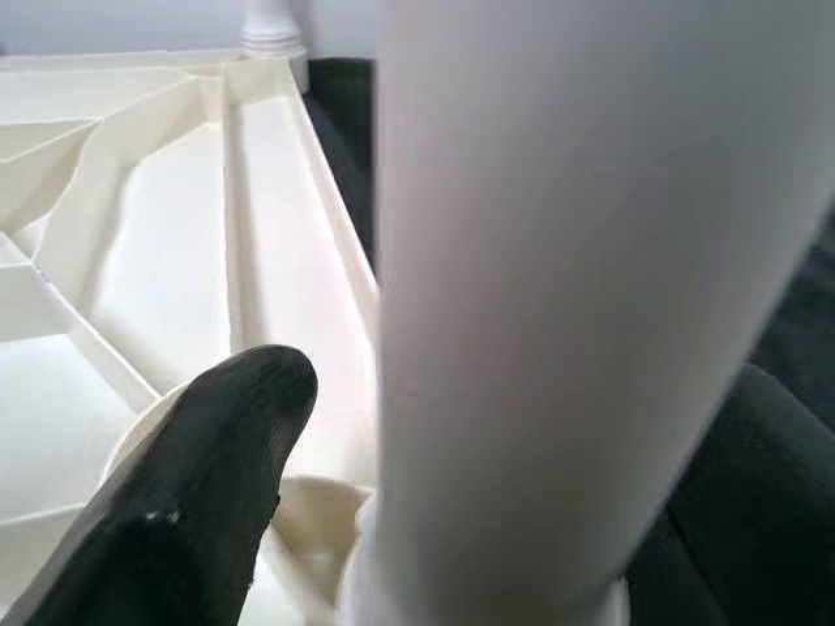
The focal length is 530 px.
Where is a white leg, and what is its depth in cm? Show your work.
Pixel: (270, 29)
Endpoints: (245, 46), (304, 46)
Span in pixels = 304 - 245 = 59 px
True span: about 4.9 cm
Distance = focal length * true span / span in pixels = 530 * 4.9 / 59 = 44.0 cm
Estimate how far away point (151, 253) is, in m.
0.256
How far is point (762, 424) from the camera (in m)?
0.065
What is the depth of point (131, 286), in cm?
23.2
